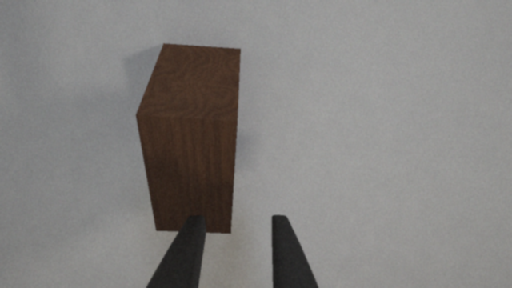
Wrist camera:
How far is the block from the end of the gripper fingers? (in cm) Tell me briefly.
About 3.7 centimeters straight-line.
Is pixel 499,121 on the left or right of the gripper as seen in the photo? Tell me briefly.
I'd say right.
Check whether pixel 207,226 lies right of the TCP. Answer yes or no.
No
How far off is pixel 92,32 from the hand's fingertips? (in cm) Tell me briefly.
The gap is 10.6 centimeters.
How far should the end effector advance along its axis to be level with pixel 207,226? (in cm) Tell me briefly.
About 2.0 centimeters, forward only.
